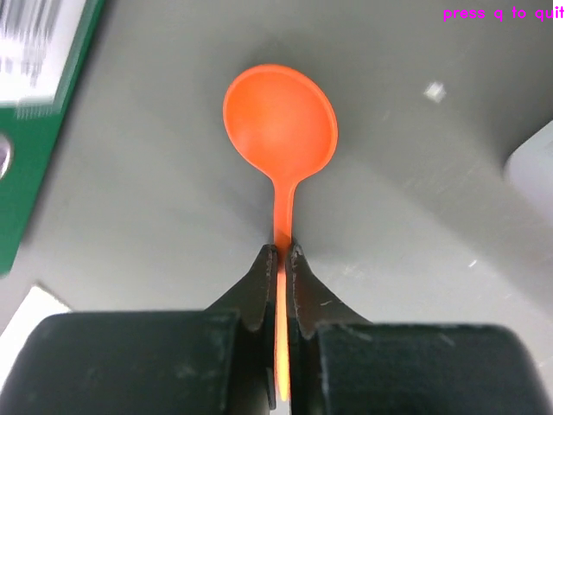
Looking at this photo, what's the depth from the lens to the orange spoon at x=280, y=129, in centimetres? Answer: 11.7
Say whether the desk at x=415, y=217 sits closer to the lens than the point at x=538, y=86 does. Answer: No.
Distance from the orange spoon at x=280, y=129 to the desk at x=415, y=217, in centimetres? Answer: 6.2
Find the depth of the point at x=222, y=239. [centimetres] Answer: 15.5
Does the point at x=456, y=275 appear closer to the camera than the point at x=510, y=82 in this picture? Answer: No.
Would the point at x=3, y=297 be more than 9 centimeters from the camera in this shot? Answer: Yes.
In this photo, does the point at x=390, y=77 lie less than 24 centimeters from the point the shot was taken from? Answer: Yes.
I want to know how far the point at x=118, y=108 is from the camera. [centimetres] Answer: 13.8
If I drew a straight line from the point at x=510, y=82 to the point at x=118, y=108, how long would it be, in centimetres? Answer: 14.2
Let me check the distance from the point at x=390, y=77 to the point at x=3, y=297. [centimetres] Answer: 25.7
